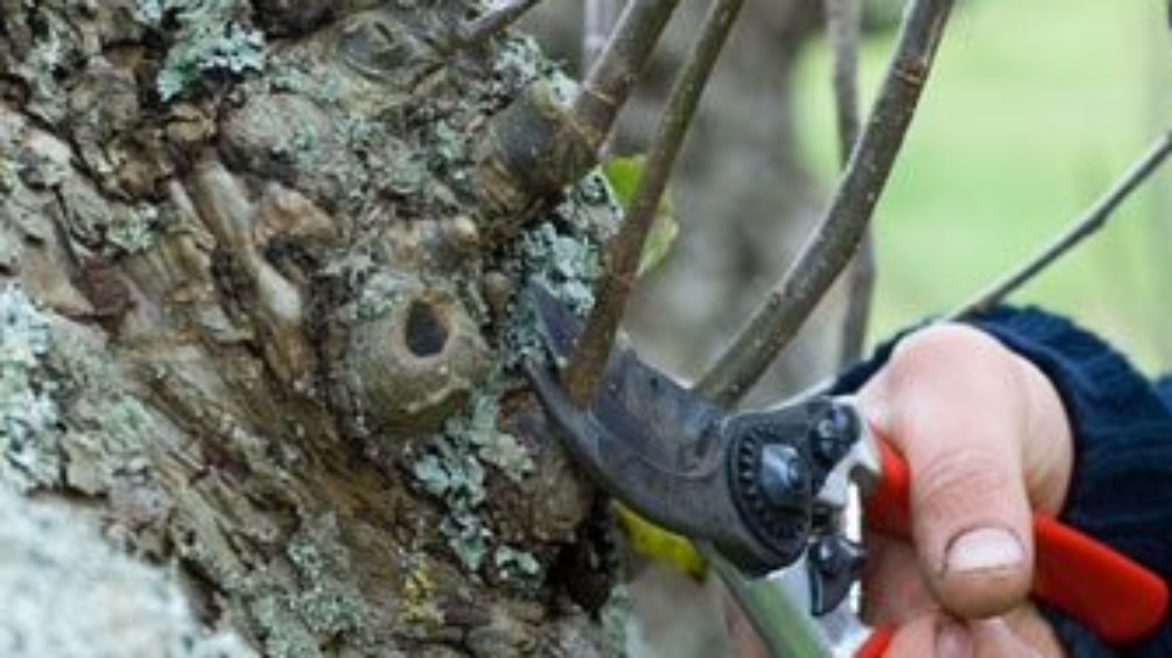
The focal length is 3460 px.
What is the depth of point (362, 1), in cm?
77.6
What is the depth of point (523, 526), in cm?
78.9
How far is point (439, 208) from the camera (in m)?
0.77
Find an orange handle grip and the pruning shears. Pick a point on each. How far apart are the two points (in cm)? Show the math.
Orange handle grip: pixel (1054, 561), depth: about 90.7 cm
Pruning shears: pixel (792, 509), depth: about 81.7 cm
Offset across the image: about 7.4 cm
Depth offset = 90.7 - 81.7 = 9.0 cm
Total distance = sqrt(offset across the image^2 + depth offset^2) = sqrt(7.4^2 + 9.0^2) = 11.7 cm
